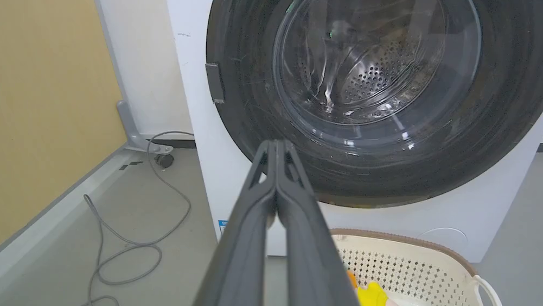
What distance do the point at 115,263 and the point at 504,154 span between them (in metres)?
0.897

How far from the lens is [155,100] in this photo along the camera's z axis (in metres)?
1.095

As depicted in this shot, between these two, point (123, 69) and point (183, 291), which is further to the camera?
point (123, 69)

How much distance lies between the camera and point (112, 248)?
2.564 ft

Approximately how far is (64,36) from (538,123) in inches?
46.85

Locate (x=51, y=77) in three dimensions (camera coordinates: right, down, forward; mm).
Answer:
(-655, -222, 784)

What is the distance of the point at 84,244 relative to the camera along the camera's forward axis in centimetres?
80.3

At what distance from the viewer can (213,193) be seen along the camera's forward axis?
0.579m

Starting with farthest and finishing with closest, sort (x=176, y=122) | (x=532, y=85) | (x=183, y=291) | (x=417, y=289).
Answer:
(x=176, y=122)
(x=183, y=291)
(x=417, y=289)
(x=532, y=85)

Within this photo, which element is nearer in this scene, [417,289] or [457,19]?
[457,19]

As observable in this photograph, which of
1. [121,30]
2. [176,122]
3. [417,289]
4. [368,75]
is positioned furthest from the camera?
[176,122]

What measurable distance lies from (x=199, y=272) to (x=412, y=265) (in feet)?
1.618

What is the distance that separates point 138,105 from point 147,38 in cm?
28.7

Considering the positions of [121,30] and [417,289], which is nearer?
[417,289]

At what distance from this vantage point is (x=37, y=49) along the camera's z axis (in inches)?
28.70

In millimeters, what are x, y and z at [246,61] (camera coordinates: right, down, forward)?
(-38, -139, 399)

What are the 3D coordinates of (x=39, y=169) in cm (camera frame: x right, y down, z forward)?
(-67.8, 4.9, 78.8)

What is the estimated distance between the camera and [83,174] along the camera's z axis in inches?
37.13

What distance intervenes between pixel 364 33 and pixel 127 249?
2.646 ft

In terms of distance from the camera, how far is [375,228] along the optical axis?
0.570m

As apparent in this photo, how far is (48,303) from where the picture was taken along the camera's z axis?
0.655 meters

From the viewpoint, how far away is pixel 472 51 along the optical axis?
37.1 cm

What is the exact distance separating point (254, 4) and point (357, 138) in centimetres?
29.4
